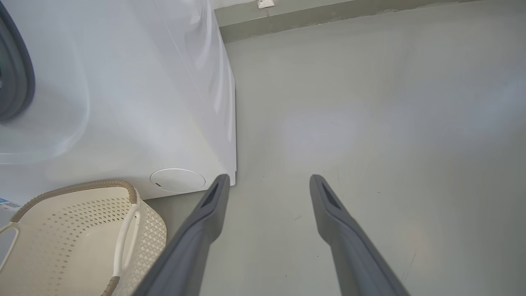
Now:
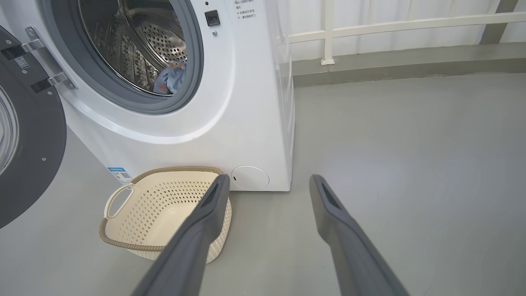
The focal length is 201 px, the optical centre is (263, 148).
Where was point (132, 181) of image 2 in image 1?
[13, 219]
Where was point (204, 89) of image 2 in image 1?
[43, 72]
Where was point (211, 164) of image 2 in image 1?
[117, 174]
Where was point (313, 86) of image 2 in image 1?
[254, 38]
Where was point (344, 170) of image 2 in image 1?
[297, 142]
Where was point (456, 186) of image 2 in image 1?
[419, 144]
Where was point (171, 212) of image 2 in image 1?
[91, 237]
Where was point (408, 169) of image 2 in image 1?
[366, 130]
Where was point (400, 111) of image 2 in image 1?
[353, 58]
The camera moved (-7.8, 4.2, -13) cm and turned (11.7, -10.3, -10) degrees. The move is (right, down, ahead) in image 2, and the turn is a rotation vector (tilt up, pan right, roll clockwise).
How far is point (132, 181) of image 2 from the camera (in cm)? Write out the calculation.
Same point in image 1: (13, 219)
Lens distortion: too large to triangulate
Depth by eye ~ 52.1 cm
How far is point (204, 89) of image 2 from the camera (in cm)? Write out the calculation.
Same point in image 1: (43, 72)
Lens distortion: too large to triangulate
Depth by eye ~ 40.8 cm
